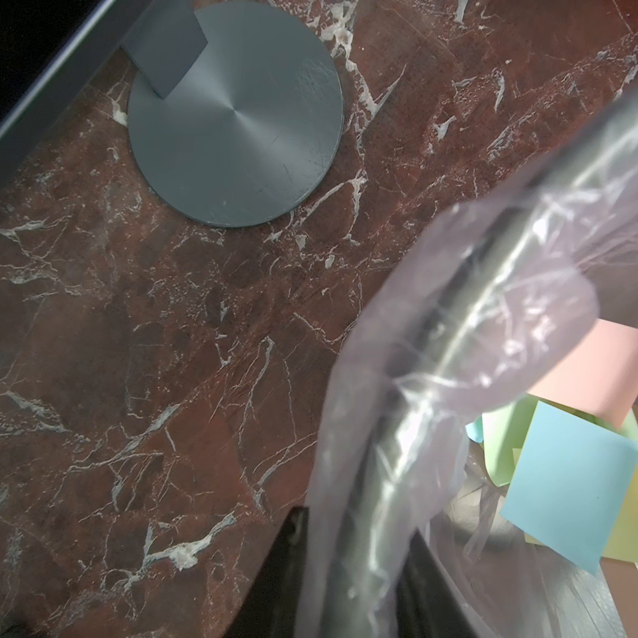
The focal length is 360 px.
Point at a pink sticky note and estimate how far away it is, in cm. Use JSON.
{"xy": [596, 379], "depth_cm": 20.0}
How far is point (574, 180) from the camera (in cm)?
6.3
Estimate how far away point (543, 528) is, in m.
0.210
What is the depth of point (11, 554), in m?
0.320
